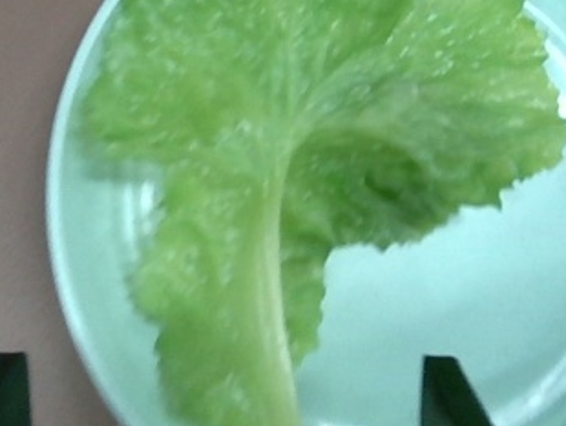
| pixel <276, 207> depth (m) | 0.189 |
| pixel <437, 324> camera depth (m) | 0.214 |
| distance camera to pixel <506, 205> (m) | 0.219 |
| pixel <457, 149> camera distance (m) | 0.190 |
